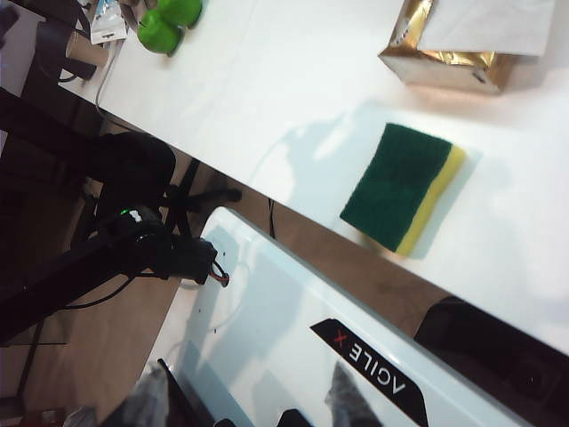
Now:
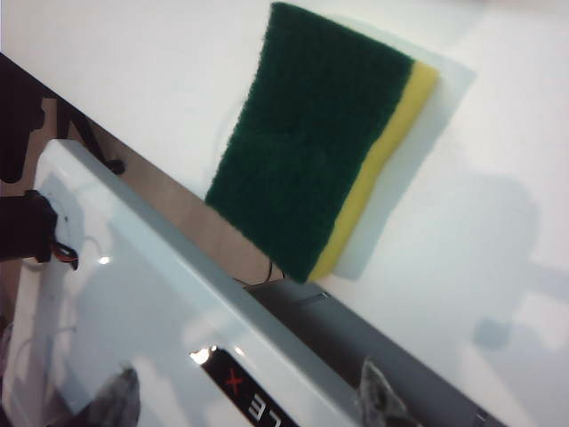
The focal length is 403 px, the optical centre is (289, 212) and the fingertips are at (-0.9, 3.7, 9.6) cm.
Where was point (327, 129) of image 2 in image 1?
[410, 176]
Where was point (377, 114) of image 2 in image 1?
[436, 166]
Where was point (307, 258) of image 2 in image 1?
[397, 237]
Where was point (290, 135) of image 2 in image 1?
[391, 180]
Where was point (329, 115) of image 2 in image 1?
[412, 169]
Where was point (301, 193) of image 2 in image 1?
[395, 207]
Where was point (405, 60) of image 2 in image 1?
[448, 143]
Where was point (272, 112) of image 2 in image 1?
[382, 170]
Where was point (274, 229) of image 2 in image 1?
[379, 225]
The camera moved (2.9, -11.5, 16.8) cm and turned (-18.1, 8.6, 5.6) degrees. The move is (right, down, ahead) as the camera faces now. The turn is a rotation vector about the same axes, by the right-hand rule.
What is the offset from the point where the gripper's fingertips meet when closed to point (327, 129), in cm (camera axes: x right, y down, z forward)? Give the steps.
Match in image 1: (410, 176)
Lens distortion: small
With the camera's turn undone = (410, 176) rotated by (18.1, -8.6, -5.6) degrees = (343, 33)
Shift in y = 33 - 129 = -96 px
Pixels from centre = 33 - 212 = -179 px
Depth = (focal length × move down - pixels from centre × move ahead) / shift = (403 × (-11.5) - (-179) × 16.8) / (-96) = (-4634.5 - (-3007.2)) / (-96) = -1627.3 / (-96) = 17.0 cm
Right of the camera = (x - centre x) × depth / focal length = (327 - 289) × 17.0 / 403 = 1.6 cm
Down from the camera = (y - centre y) × depth / focal length = (129 - 212) × 17.0 / 403 = -3.5 cm
From the fingertips = (right, down, depth) - fingertips = (1.6, -3.5, 17.0) - (-0.9, 3.7, 9.6) = (2.5, -7.2, 7.4) cm
Would closing now pinch that exact spot? no
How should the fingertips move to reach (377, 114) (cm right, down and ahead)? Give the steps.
Match in image 1: (436, 166)
Lens distortion: small
With the camera's turn undone = (436, 166) rotated by (18.1, -8.6, -5.6) degrees = (369, 20)
Shift in y = 20 - 114 = -94 px
Pixels from centre = 20 - 212 = -192 px
Depth = (focal length × move down - pixels from centre × move ahead) / shift = (403 × (-11.5) - (-192) × 16.8) / (-94) = (-4634.5 - (-3225.6)) / (-94) = -1408.9 / (-94) = 15.0 cm
Right of the camera = (x - centre x) × depth / focal length = (377 - 289) × 15.0 / 403 = 3.3 cm
Down from the camera = (y - centre y) × depth / focal length = (114 - 212) × 15.0 / 403 = -3.6 cm
From the fingertips = (right, down, depth) - fingertips = (3.3, -3.6, 15.0) - (-0.9, 3.7, 9.6) = (4.2, -7.3, 5.4) cm
Would closing now pinch that exact spot? no
